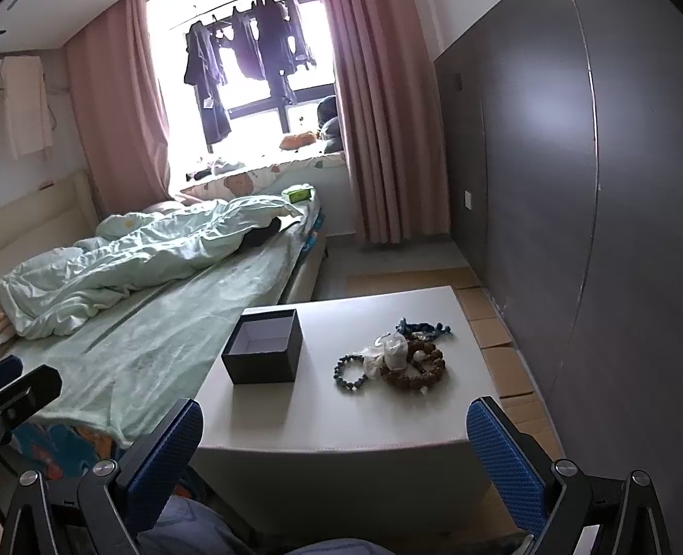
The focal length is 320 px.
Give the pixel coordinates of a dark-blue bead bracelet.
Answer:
[351, 371]

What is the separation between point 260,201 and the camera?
115.9 centimetres

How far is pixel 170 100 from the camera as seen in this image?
1.874 meters

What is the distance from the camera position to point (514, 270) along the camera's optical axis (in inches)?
39.83

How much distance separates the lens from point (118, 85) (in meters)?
1.528

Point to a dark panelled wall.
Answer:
(612, 214)

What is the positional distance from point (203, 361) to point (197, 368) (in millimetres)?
20

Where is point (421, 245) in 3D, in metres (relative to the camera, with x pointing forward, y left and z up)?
(1.972, -0.512, 0.208)

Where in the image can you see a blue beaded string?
[422,328]

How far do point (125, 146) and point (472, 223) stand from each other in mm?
2319

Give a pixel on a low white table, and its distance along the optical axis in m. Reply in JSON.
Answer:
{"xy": [381, 419], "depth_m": 0.349}

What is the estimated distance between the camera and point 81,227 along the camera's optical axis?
188.9 centimetres

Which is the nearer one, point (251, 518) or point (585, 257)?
point (251, 518)

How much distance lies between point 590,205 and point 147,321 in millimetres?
1076

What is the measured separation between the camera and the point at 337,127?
72.84 inches

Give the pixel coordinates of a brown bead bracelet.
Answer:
(416, 360)

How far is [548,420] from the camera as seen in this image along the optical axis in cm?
69.2

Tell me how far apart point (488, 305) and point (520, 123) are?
30.56 inches

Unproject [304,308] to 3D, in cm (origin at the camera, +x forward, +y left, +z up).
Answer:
(62.7, 7.4, -6.1)

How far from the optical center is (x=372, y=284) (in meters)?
1.606

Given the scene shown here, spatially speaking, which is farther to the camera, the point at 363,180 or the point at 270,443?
the point at 363,180

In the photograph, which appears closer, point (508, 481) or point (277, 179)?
point (508, 481)
